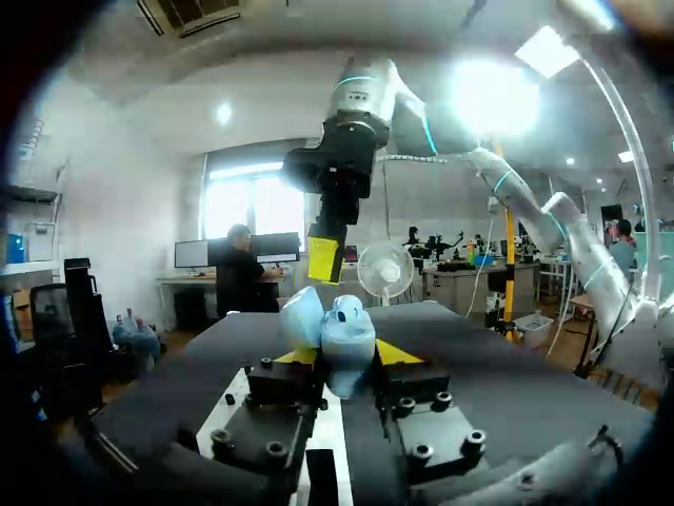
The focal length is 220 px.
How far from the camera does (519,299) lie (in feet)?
4.99

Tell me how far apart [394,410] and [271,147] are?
127.87 inches

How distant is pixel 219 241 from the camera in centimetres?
236.9

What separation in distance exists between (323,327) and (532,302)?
2.27m

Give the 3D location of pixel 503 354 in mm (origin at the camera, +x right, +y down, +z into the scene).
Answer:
(269, 166, 283)

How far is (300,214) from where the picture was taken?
112.13 inches

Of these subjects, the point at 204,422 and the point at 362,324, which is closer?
the point at 362,324

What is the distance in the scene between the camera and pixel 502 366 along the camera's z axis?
0.25 m

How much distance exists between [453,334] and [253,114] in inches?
107.65

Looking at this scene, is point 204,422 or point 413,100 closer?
point 204,422

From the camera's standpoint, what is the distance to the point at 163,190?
206.1cm

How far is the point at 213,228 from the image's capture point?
2754 millimetres

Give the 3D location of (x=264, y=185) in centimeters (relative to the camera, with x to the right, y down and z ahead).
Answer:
(-113.6, -100.9, 281.2)

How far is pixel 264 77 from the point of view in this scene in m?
1.47

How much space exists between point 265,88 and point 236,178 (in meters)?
1.49

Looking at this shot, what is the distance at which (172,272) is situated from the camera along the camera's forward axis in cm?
224.0

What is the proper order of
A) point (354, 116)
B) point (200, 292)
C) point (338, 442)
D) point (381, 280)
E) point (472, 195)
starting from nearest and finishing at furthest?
1. point (338, 442)
2. point (354, 116)
3. point (381, 280)
4. point (200, 292)
5. point (472, 195)

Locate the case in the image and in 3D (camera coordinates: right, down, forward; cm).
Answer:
[334, 333], at (-0.6, 3.5, 9.9)
